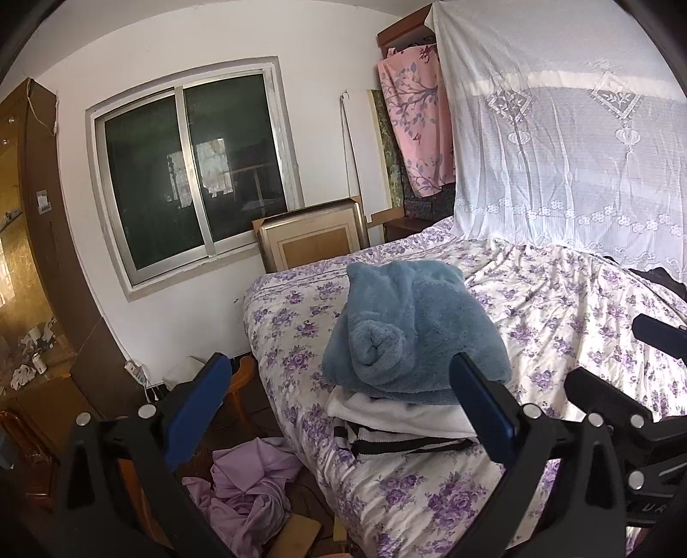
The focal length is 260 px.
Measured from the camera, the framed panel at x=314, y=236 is 58.4 in away.
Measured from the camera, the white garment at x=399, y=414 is 9.1 in away.
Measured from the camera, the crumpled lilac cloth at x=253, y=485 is 18.0 in away.
